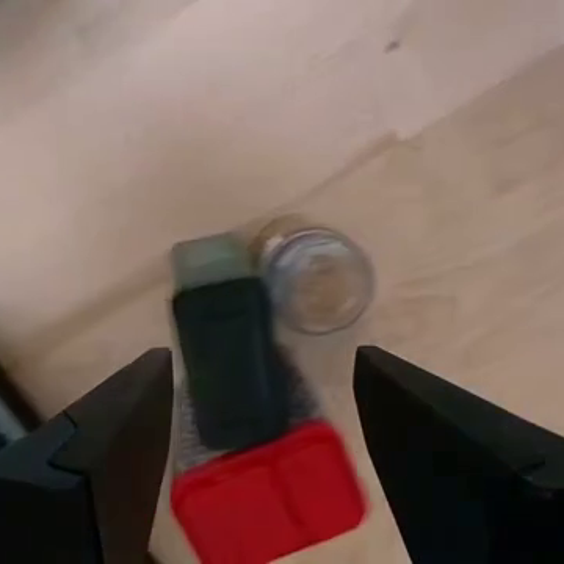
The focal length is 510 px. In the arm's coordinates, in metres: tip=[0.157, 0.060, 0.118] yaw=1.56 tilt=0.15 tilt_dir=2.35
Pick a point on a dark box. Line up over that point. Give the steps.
Dark box: pixel (231, 359)
Spot straight below the gripper: (228, 312)
Error right in the picture: about 0.001 m
Error up in the picture: about -0.015 m
Picture right, in the arm's axes = (cos(yaw), sin(yaw)) = (cos(1.56), sin(1.56)) = (0.011, 1.000)
Picture up, in the arm's axes = (-sin(yaw), cos(yaw)) = (-1.000, 0.011)
Move = error right * picture right + error up * picture up = 0.001 * (0.011, 1.000) + (-0.015) * (-1.000, 0.011) = (0.015, 0.001) m
Goal = tip + move = (0.157, 0.060) + (0.015, 0.001) = (0.172, 0.061) m
Distance to move = sqrt(0.015^2 + 0.001^2) = 0.015 m
Lined up already (within 0.02 m)? 0.015 < 0.02, so yes
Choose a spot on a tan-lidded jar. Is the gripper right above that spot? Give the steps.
Tan-lidded jar: pixel (315, 281)
Spot straight below the gripper: (228, 312)
Error right in the picture: about 0.035 m
Error up in the picture: about 0.003 m
Picture right, in the arm's axes = (cos(yaw), sin(yaw)) = (cos(1.56), sin(1.56)) = (0.011, 1.000)
Picture up, in the arm's axes = (-sin(yaw), cos(yaw)) = (-1.000, 0.011)
Move = error right * picture right + error up * picture up = 0.035 * (0.011, 1.000) + 0.003 * (-1.000, 0.011) = (-0.003, 0.035) m
Goal = tip + move = (0.157, 0.060) + (-0.003, 0.035) = (0.154, 0.095) m
Distance to move = sqrt((-0.003)^2 + 0.035^2) = 0.035 m
Lined up (within 0.02 m)? 0.035 >= 0.02, so no
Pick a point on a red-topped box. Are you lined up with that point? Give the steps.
Red-topped box: pixel (271, 489)
Spot straight below the gripper: (228, 312)
Error right in the picture: about 0.016 m
Error up in the picture: about -0.064 m
Picture right, in the arm's axes = (cos(yaw), sin(yaw)) = (cos(1.56), sin(1.56)) = (0.011, 1.000)
Picture up, in the arm's axes = (-sin(yaw), cos(yaw)) = (-1.000, 0.011)
Move = error right * picture right + error up * picture up = 0.016 * (0.011, 1.000) + (-0.064) * (-1.000, 0.011) = (0.064, 0.015) m
Goal = tip + move = (0.157, 0.060) + (0.064, 0.015) = (0.221, 0.075) m
Distance to move = sqrt(0.064^2 + 0.015^2) = 0.066 m
Lined up (within 0.02 m)? 0.066 >= 0.02, so no
